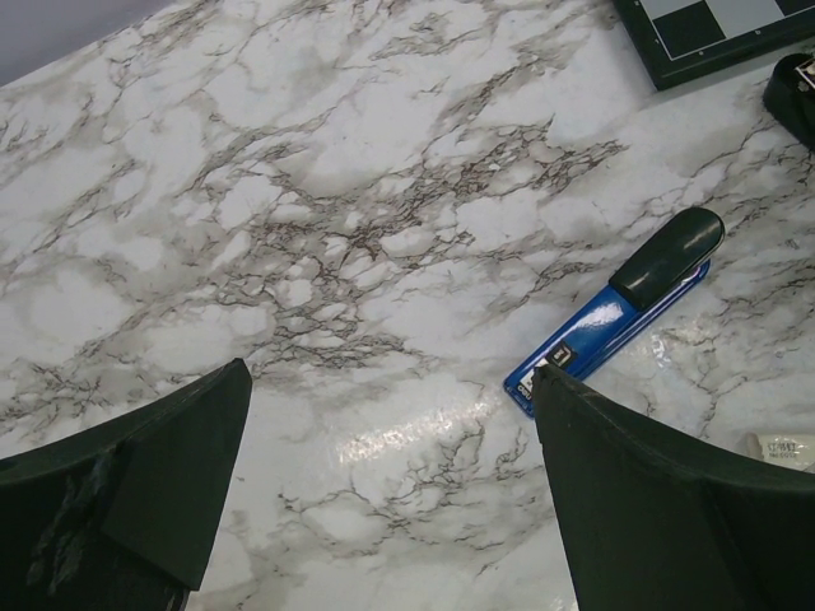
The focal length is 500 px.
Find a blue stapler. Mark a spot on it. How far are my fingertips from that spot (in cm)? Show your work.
Where the fingertips would meet: at (389, 374), depth: about 14.9 cm
Blue stapler: at (669, 264), depth: about 26.0 cm
Forward = object depth - fingertip depth = 26.0 - 14.9 = 11.1 cm
Right of the fingertips: about 14.2 cm
Down from the fingertips: about -4.4 cm
Total distance = sqrt(forward^2 + right^2 + down^2) = sqrt(11.1^2 + 14.2^2 + (-4.4)^2) = 18.6 cm
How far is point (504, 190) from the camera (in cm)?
35.6
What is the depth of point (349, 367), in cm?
35.2
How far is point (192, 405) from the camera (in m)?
0.111
